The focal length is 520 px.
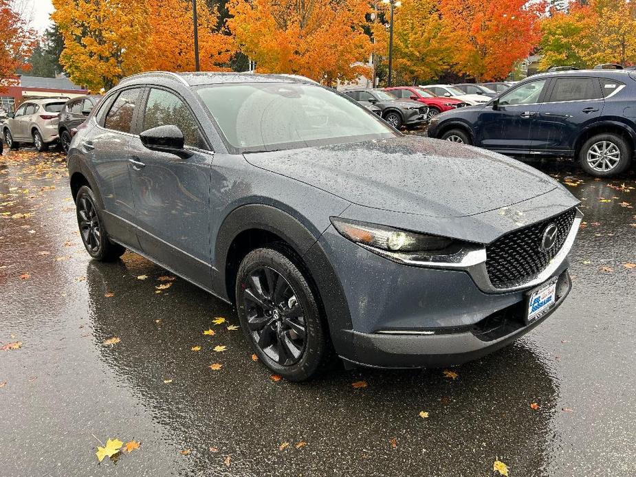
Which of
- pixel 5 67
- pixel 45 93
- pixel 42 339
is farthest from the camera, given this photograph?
pixel 45 93

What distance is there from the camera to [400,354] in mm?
2512

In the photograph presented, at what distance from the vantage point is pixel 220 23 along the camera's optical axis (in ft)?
167

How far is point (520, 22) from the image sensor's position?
31.9m

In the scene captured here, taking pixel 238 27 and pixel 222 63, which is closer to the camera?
pixel 238 27

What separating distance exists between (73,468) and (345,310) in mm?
1499

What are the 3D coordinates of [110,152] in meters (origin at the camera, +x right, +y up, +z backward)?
(-1.81, 0.75, -4.53)

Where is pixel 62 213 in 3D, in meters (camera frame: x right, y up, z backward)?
(-3.88, 0.38, -7.88)

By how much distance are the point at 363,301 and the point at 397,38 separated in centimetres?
3770

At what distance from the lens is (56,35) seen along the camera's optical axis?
69.9m

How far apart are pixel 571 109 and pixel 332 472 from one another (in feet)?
28.6

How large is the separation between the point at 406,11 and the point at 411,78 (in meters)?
5.18

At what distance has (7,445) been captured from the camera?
2664 mm

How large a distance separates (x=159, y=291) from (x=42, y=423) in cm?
190

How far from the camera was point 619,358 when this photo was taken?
131 inches

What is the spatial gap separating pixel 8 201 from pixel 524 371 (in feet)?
29.2

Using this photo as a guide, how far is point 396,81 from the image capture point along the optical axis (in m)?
43.5

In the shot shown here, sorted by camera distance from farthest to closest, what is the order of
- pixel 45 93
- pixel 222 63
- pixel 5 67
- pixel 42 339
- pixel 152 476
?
1. pixel 45 93
2. pixel 222 63
3. pixel 5 67
4. pixel 42 339
5. pixel 152 476

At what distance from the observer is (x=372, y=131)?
4.06 meters

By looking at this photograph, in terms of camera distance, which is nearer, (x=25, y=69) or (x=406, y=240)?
(x=406, y=240)

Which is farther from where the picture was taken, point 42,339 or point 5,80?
point 5,80

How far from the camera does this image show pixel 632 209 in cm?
713

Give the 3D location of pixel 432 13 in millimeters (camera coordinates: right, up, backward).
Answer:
(8215, 16207, -37406)
